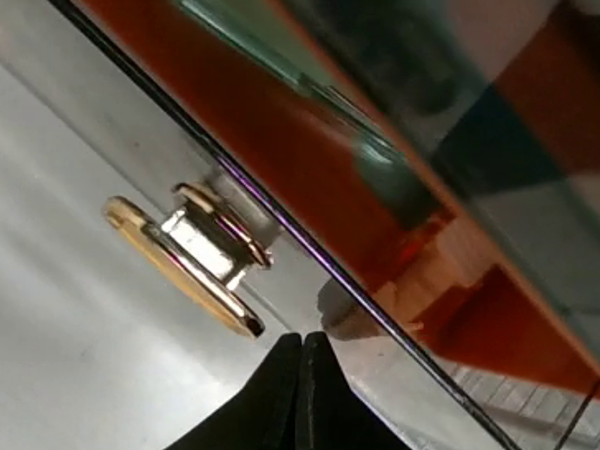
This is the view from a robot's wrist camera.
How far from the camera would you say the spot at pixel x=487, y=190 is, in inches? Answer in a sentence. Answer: The z-distance from the camera to the spot at pixel x=487, y=190 is 4.2 in.
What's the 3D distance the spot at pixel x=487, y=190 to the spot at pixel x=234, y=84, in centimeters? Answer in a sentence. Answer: The estimated distance from the spot at pixel x=234, y=84 to the spot at pixel x=487, y=190 is 8.5 cm.
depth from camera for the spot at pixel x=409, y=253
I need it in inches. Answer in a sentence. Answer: The range from the camera to the spot at pixel x=409, y=253 is 7.1 in.
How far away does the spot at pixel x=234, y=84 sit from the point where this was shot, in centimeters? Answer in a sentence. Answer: From where the picture was taken, the spot at pixel x=234, y=84 is about 17.0 cm away.
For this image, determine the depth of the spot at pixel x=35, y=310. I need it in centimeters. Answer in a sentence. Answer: The estimated depth of the spot at pixel x=35, y=310 from the camera is 22.9 cm.
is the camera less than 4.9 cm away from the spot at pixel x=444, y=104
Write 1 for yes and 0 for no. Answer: 0
